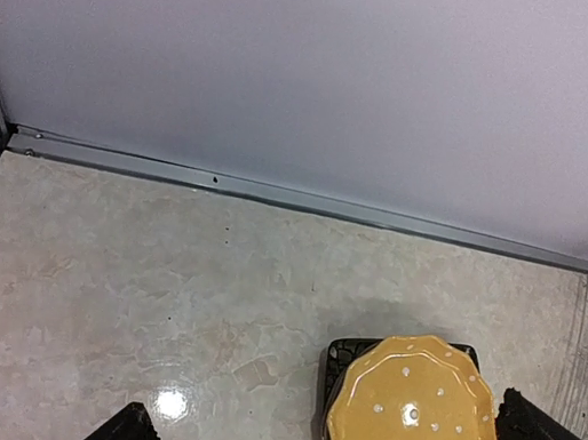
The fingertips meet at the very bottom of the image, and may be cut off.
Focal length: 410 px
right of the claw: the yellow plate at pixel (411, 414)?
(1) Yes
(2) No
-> 1
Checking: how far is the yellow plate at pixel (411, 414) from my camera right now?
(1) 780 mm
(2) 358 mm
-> 2
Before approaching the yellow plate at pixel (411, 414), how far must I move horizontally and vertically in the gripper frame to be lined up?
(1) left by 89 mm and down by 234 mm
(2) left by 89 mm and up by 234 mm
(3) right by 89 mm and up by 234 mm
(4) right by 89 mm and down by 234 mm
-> 4
